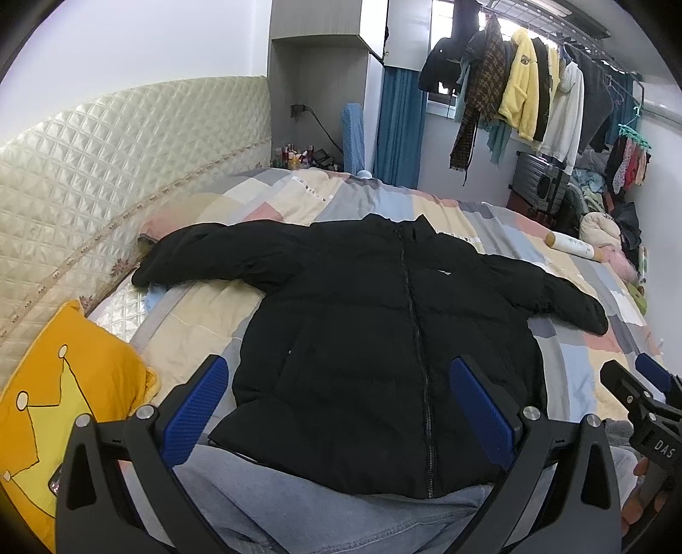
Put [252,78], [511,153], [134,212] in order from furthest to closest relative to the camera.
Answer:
[511,153]
[252,78]
[134,212]

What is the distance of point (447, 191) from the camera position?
2.28 meters

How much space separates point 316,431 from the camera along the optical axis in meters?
0.28

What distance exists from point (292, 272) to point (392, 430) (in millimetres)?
360

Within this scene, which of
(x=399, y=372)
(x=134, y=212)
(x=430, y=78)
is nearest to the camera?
(x=399, y=372)

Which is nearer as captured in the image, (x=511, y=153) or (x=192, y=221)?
(x=192, y=221)

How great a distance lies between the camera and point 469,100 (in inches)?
44.23

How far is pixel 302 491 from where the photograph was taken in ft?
0.73

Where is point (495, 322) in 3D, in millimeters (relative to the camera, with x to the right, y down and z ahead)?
(326, 86, 467)

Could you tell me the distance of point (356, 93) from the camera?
4.112 feet

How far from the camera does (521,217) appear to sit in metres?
0.99

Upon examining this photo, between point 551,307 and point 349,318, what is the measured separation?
0.51 metres

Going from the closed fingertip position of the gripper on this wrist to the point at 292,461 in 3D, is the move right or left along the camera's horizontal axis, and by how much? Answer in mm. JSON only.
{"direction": "left", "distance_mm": 51}

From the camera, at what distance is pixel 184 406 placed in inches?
2.75

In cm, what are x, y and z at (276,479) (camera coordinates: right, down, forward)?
(-6.9, 22.5, 22.9)

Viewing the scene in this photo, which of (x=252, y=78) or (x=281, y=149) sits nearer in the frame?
(x=252, y=78)

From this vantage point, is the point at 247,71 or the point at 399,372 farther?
the point at 247,71

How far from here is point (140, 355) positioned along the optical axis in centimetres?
38.3

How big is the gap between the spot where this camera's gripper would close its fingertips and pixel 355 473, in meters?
0.21

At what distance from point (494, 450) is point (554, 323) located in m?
0.68

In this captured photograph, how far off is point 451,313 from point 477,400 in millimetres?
432

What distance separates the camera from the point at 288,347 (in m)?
0.39

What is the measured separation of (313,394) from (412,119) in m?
2.27

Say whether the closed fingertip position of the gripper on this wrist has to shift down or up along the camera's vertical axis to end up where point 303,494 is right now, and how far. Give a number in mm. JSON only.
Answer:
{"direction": "down", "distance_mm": 206}

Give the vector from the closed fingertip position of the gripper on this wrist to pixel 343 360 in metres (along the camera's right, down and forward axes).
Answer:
(0.008, 0.082, 0.243)

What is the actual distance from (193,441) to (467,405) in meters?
0.10

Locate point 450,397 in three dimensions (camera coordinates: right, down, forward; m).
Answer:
(0.161, 0.166, 0.323)
